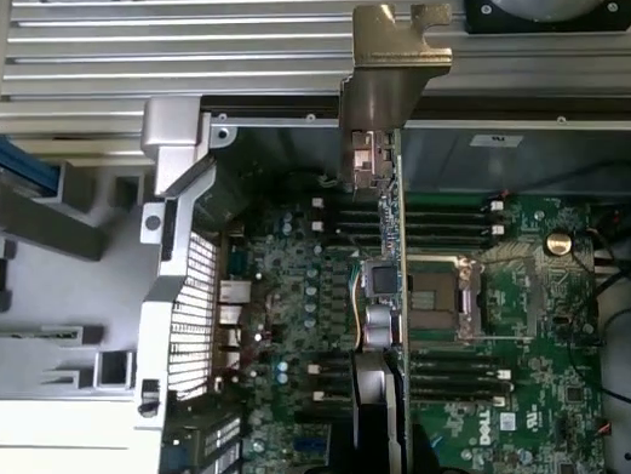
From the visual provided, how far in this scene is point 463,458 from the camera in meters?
0.358

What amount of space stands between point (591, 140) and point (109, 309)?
39.3 cm

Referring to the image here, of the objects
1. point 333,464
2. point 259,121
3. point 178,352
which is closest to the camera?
point 333,464

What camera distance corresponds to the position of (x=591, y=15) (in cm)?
44.6

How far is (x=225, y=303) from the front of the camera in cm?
37.7

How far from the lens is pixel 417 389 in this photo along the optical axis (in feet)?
1.213

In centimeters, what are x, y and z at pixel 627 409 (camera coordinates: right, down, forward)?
(25.4, 13.9, 36.3)

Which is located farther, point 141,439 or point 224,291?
point 224,291

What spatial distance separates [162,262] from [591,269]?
332 millimetres

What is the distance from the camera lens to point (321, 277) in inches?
15.75

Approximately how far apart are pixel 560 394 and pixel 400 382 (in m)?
0.303

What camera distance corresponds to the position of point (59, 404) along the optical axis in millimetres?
416

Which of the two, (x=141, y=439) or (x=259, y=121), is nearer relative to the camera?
(x=141, y=439)

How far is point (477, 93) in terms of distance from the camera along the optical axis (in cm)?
44.8

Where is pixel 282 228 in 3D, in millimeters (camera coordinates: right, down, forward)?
(-27, -7, 410)

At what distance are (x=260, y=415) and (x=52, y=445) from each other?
7.42 inches

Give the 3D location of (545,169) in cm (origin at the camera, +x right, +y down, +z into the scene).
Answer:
(16.4, -4.8, 33.2)

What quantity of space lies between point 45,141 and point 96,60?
9.4 centimetres

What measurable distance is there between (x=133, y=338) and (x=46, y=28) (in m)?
0.328

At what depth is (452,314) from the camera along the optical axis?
0.381 m

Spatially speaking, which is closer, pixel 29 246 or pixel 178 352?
pixel 178 352

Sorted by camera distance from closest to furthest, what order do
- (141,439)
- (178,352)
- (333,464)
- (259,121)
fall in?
(333,464) < (141,439) < (259,121) < (178,352)

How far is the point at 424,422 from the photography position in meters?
0.367
